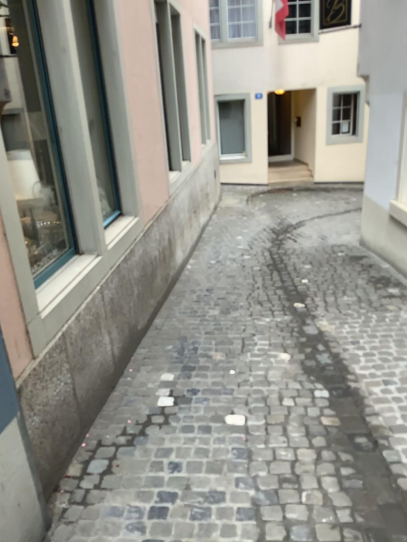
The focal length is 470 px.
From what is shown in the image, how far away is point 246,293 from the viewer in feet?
16.0

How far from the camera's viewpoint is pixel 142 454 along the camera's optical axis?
96.4 inches

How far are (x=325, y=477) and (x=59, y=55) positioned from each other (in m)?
2.64

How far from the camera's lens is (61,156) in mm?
2868

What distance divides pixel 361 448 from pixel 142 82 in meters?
3.57

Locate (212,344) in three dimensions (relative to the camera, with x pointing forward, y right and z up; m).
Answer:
(3.77, 0.07, -0.59)

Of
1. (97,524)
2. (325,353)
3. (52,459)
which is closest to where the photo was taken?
(97,524)

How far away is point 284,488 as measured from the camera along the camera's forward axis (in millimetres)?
2157

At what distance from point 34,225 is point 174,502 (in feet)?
5.62

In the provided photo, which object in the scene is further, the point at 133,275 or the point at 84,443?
the point at 133,275

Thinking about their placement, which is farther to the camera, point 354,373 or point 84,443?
point 354,373

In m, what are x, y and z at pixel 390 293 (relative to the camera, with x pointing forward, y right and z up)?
(4.55, 1.81, -0.22)

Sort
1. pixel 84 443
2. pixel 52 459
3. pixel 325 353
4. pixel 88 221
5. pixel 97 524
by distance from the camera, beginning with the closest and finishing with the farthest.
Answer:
pixel 97 524, pixel 52 459, pixel 84 443, pixel 88 221, pixel 325 353

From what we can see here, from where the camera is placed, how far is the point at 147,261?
13.7 feet

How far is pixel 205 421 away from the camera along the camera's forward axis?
272 centimetres

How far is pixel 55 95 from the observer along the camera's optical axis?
273cm

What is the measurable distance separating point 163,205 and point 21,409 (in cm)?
324

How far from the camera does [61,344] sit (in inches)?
93.3

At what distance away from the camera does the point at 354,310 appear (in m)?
4.23

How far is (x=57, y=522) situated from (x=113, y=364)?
4.24 ft

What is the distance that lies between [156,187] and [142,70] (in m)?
1.09

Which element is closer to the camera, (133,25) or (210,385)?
(210,385)

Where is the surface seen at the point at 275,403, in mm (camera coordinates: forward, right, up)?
(2881, 442, -812)
